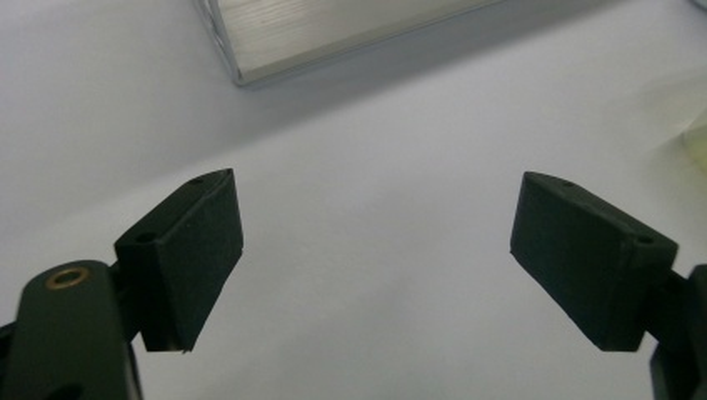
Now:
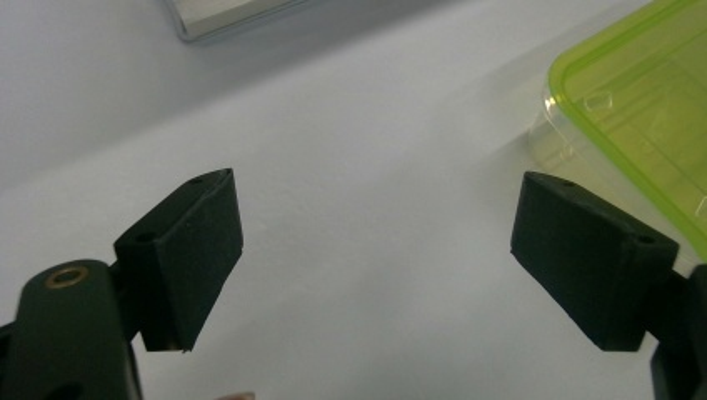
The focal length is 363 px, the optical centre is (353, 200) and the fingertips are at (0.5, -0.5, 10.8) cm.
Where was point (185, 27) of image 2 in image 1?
[242, 74]
